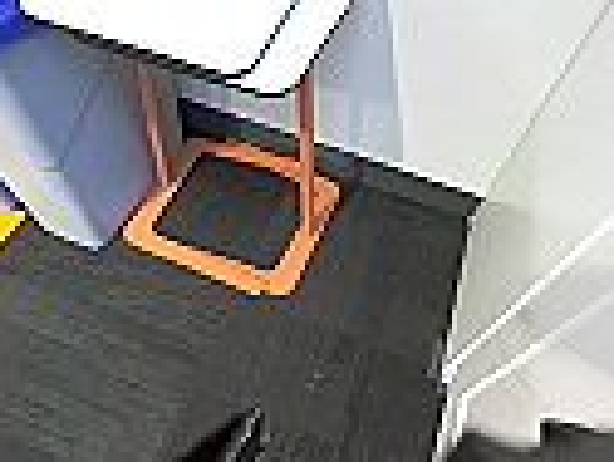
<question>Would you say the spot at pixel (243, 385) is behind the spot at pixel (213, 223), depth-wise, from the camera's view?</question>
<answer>No</answer>
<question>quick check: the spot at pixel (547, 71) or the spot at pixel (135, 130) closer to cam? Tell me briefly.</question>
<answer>The spot at pixel (547, 71) is closest.</answer>
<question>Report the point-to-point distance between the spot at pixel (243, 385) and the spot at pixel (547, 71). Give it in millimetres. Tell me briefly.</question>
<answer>Roughly 945 mm.</answer>
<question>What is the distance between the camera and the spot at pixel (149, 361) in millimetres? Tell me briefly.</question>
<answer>It's about 991 mm away.</answer>
